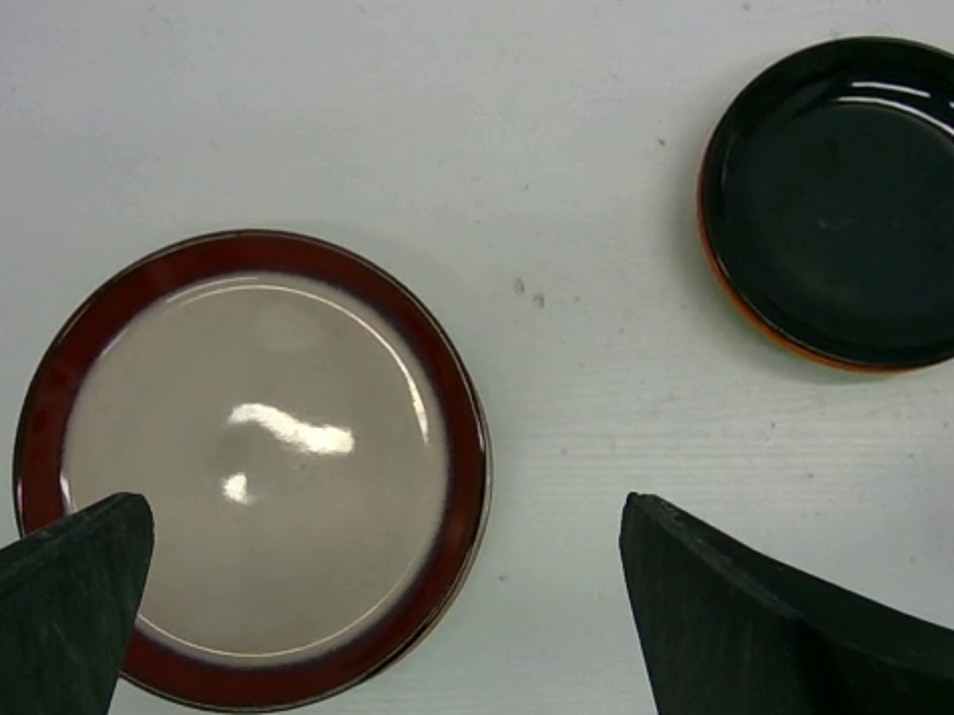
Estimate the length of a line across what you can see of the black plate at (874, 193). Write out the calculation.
True size: about 14.8 cm
Opposite edges: (874, 39), (874, 368)
Size in pixels = 368 - 39 = 329 px
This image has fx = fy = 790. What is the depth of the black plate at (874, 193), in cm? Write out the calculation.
Depth = focal length * true size / size in pixels = 790 * 14.8 / 329 = 35.5 cm
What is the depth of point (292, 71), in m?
0.397
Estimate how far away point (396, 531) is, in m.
0.344
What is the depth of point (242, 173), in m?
0.394
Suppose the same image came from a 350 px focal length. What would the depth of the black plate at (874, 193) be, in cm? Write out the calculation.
Depth = focal length * true size / size in pixels = 350 * 14.8 / 329 = 15.7 cm
